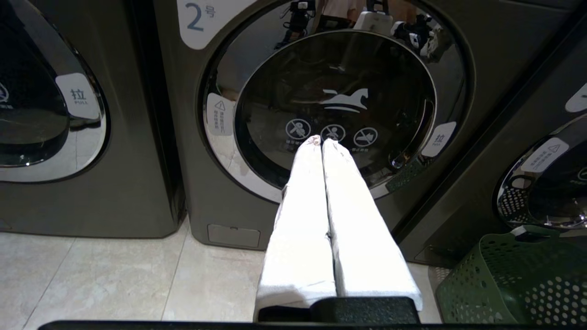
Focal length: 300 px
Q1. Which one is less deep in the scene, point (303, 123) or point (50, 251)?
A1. Point (303, 123).

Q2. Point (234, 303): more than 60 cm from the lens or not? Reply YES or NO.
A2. YES.

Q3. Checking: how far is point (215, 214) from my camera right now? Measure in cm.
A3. ~86.1 cm.

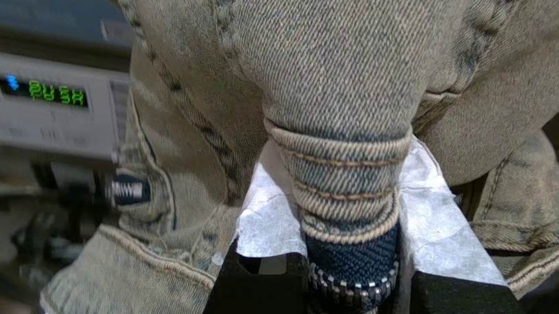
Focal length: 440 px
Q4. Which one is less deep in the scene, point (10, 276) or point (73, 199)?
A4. Point (73, 199).

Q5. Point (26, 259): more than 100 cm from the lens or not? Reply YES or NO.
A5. NO.

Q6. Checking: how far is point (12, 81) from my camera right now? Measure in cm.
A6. ~36.9 cm.

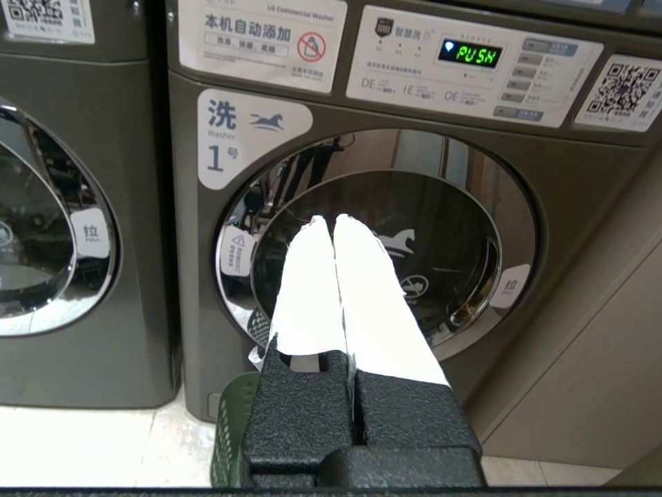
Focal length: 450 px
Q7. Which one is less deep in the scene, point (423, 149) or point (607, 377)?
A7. Point (423, 149).

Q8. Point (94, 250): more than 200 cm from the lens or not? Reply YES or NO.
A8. NO.

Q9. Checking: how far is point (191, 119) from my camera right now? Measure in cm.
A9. ~56.9 cm.

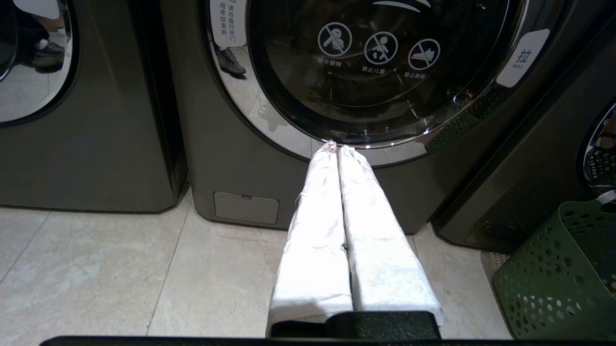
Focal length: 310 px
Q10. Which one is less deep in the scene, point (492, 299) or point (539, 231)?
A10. Point (539, 231).

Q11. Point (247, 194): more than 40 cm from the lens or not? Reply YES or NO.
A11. YES.

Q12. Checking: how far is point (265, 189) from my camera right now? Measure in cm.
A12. ~74.6 cm.

